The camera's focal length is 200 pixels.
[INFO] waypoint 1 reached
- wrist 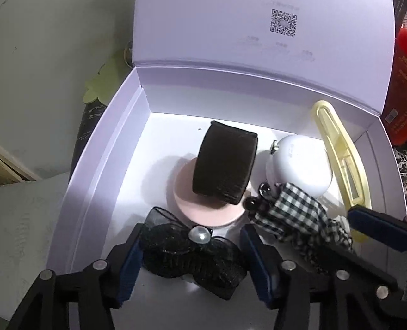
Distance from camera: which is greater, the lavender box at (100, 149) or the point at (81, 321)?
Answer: The lavender box at (100, 149).
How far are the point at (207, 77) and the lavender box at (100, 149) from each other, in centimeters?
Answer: Roughly 9.1 centimeters.
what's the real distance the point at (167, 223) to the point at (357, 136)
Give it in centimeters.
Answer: Roughly 18.9 centimeters.
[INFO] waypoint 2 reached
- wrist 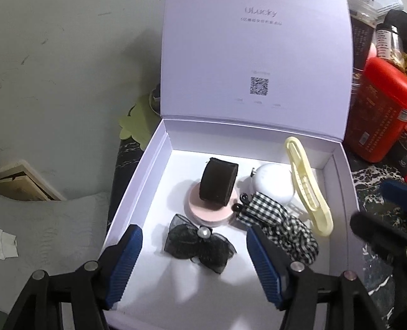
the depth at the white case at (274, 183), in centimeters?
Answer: Roughly 18.3 centimeters.
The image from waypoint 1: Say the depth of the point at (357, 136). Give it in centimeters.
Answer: Roughly 14.6 centimeters.
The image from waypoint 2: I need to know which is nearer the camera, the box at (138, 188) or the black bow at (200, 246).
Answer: The black bow.
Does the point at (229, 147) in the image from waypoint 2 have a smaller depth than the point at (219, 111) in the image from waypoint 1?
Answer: No.
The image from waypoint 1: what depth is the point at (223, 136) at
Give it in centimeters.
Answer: Roughly 8.9 centimeters.
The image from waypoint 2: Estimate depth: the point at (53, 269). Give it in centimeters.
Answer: Roughly 39.1 centimeters.
